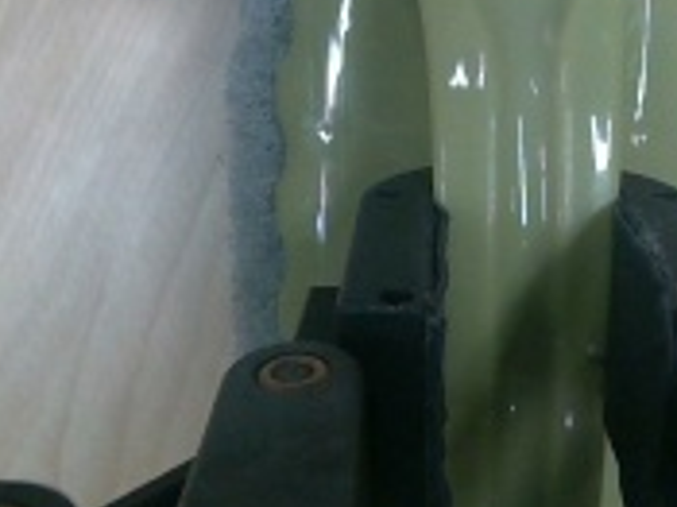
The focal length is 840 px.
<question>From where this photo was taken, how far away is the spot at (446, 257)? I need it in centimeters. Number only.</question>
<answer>9.2</answer>
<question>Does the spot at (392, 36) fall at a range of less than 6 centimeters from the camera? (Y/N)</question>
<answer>N</answer>
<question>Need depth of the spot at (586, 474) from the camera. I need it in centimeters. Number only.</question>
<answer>9.4</answer>
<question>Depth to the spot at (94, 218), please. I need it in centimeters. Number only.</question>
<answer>19.7</answer>
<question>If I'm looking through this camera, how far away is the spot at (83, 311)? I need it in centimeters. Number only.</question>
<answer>20.1</answer>
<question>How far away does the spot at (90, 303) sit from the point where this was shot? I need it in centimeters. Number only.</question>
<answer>20.0</answer>
